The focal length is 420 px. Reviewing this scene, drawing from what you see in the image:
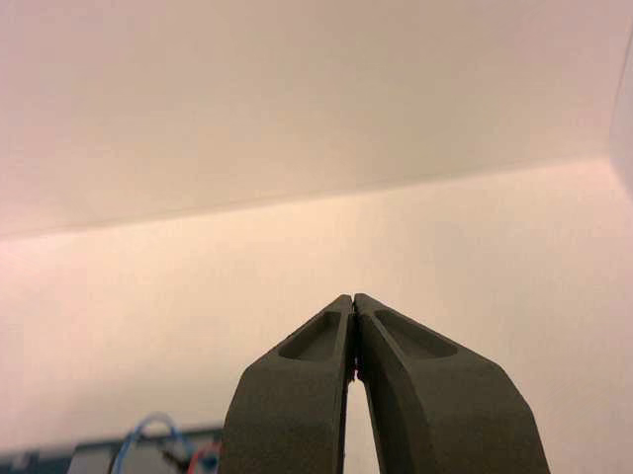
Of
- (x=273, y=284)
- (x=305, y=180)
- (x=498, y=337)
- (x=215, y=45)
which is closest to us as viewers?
(x=498, y=337)

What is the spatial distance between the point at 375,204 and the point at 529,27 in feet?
0.969

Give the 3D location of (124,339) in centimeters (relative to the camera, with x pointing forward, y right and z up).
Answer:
(57.4, -25.9, -13.9)

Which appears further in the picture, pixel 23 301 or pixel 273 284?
pixel 23 301

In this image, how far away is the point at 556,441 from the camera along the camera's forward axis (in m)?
0.361

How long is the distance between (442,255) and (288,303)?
207 mm

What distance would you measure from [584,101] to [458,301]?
31.4 centimetres

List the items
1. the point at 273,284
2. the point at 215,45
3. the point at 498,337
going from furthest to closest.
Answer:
the point at 273,284, the point at 215,45, the point at 498,337

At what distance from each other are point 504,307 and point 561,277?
0.077m

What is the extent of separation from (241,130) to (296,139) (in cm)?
7.8

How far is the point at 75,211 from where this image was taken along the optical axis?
2.423 feet

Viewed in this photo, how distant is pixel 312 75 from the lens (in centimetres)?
53.4

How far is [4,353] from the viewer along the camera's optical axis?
0.615 meters

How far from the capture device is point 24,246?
797 millimetres

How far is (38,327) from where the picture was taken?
635 millimetres

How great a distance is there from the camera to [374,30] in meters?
0.490

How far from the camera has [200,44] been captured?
1.682 ft

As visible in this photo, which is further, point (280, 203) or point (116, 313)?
point (280, 203)

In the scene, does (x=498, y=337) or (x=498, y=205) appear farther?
(x=498, y=205)

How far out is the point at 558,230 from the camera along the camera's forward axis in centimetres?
51.7

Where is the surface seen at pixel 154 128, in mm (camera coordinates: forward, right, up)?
(605, -230, 155)

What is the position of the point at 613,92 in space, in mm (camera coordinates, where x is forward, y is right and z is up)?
(519, 377, 184)

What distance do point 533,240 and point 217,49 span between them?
0.456 metres
